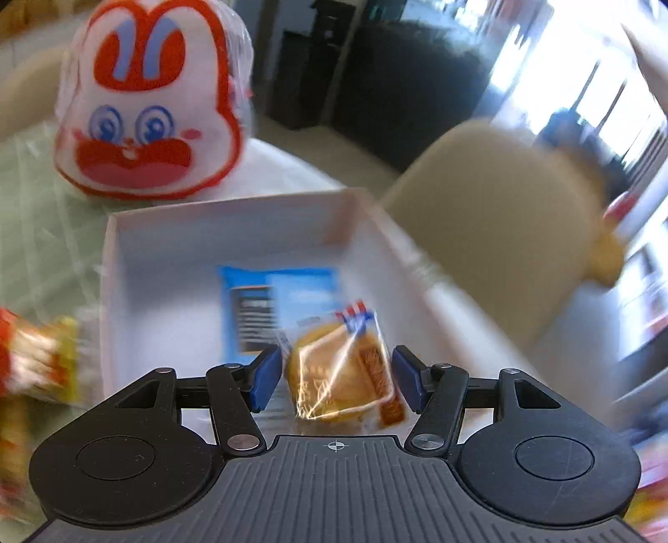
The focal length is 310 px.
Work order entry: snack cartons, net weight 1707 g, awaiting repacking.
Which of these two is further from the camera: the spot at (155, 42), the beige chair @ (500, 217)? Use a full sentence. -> Comparing the spot at (155, 42) with the beige chair @ (500, 217), the object at greater depth is the beige chair @ (500, 217).
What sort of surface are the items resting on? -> They are on a table with a light, partly green covering.
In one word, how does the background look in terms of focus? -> Blurry
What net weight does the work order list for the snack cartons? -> 1707 g
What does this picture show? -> A black gripper with blue fingertips holds a wrapped, golden-brown snack over an open box, with a cartoon-faced package and other snacks nearby.
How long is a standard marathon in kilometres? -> About 42.2 kilometres
